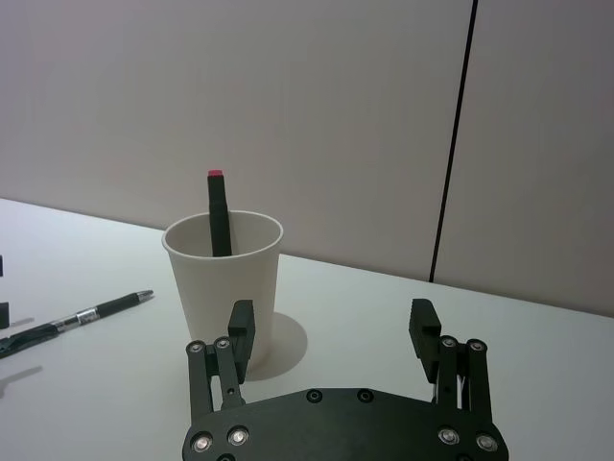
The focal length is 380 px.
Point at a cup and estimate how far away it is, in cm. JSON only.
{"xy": [212, 283], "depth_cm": 25.0}
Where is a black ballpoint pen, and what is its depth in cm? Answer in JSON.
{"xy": [41, 333], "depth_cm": 33.0}
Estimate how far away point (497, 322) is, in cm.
37.0
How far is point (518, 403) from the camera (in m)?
0.280
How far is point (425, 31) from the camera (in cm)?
34.9
